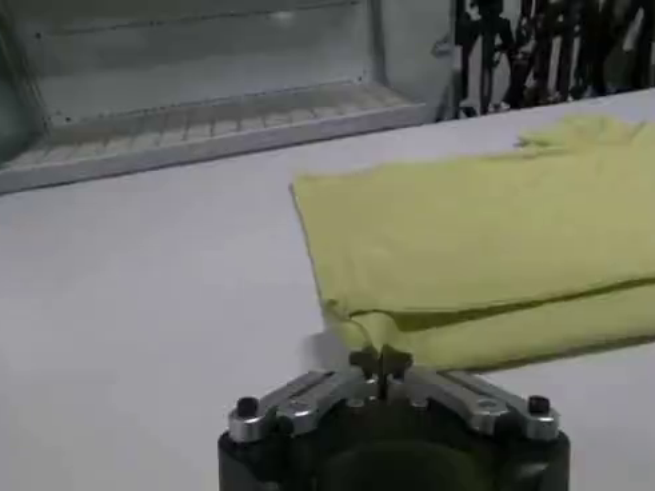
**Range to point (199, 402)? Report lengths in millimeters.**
237

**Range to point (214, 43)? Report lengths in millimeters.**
1177

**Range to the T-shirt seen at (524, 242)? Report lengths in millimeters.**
332

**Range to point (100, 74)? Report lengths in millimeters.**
1152

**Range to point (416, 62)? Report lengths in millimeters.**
1361

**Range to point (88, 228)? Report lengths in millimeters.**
449

